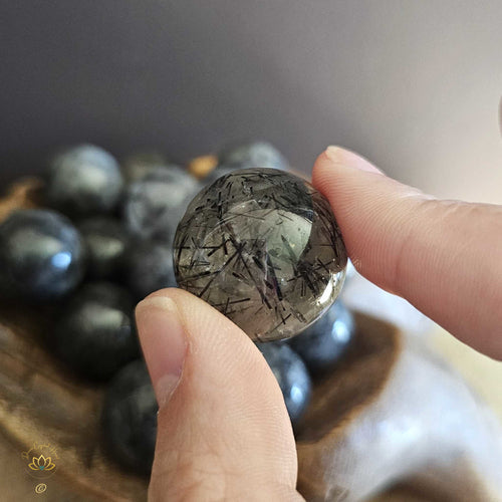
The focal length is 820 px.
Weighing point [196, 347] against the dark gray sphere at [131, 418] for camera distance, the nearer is point [196, 347].
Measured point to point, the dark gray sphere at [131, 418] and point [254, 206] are 60 mm apart.
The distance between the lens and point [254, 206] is 150 mm.
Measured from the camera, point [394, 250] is 166 mm away.
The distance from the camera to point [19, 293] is 193 mm.
